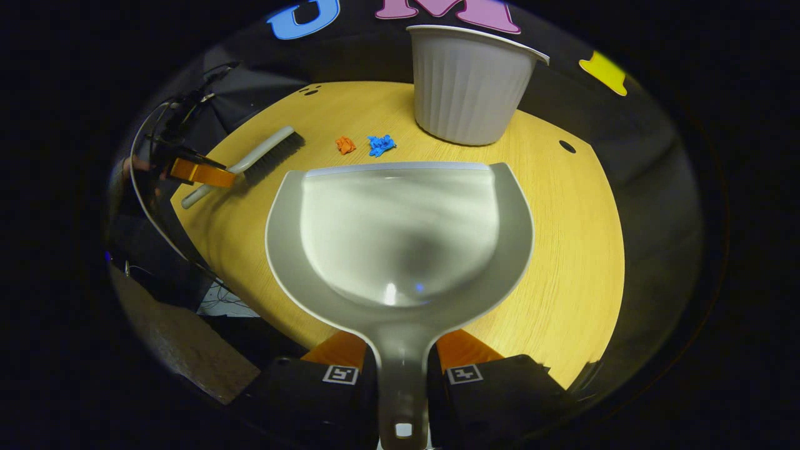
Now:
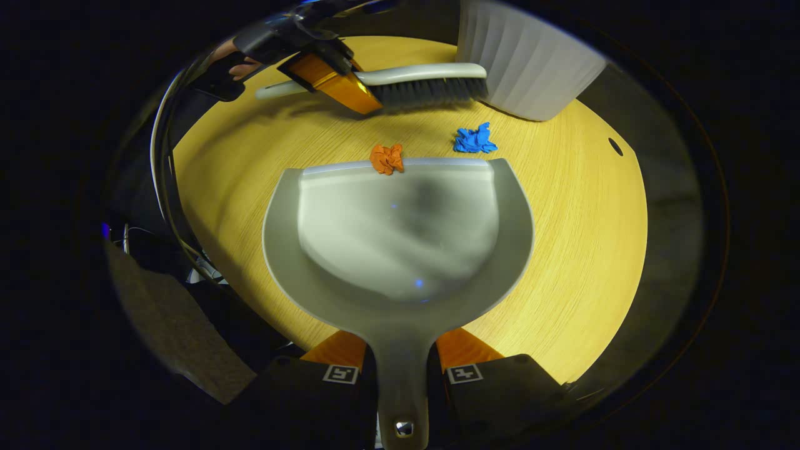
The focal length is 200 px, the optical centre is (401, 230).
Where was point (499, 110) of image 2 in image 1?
[453, 143]
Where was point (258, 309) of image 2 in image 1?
[273, 319]
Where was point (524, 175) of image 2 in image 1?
hidden
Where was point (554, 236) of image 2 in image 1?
hidden
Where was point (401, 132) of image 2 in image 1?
hidden
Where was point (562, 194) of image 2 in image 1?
hidden
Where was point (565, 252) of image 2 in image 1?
hidden
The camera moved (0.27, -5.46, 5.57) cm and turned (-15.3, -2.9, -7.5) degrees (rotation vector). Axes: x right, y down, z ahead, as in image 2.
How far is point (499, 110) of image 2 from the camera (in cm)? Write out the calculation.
Same point in image 1: (453, 143)
Lens distortion: too large to triangulate
Depth by eye: about 20.9 cm
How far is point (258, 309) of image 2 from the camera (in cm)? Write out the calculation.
Same point in image 1: (273, 319)
Lens distortion: too large to triangulate
Depth by eye: about 17.5 cm
